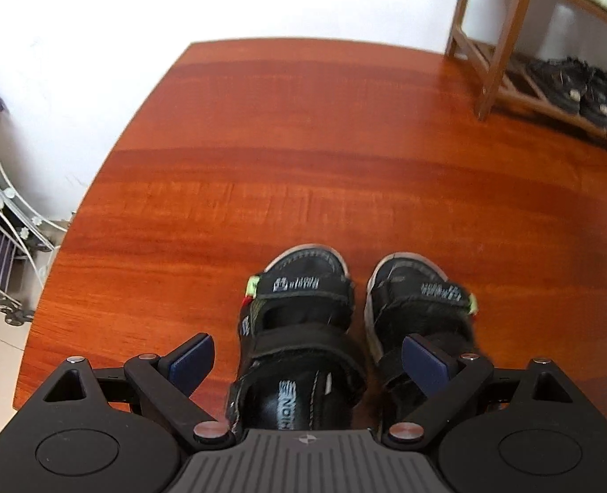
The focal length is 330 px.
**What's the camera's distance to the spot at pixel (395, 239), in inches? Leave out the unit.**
12.6

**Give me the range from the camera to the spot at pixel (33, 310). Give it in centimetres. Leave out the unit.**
103.9

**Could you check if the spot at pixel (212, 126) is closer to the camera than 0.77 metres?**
Yes.

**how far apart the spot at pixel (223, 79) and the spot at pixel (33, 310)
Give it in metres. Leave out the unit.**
1.266

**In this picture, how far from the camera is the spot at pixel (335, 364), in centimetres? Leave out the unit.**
17.2

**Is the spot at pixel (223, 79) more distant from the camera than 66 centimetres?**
No.

